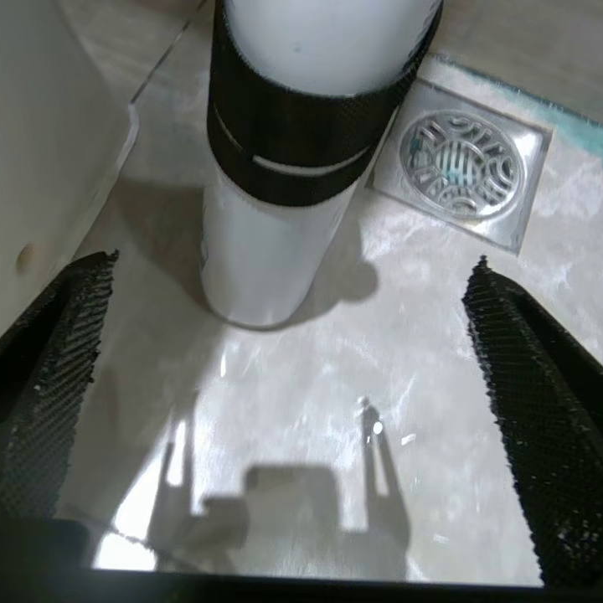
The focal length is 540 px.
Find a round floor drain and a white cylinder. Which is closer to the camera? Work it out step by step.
Round floor drain: at (460, 156), depth ≈ 37.3 cm
White cylinder: at (266, 239), depth ≈ 20.7 cm
Depths: 20.7 < 37.3
Closer to the camera: white cylinder
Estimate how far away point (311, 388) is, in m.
0.30
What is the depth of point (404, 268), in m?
0.34
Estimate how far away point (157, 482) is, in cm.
27.8
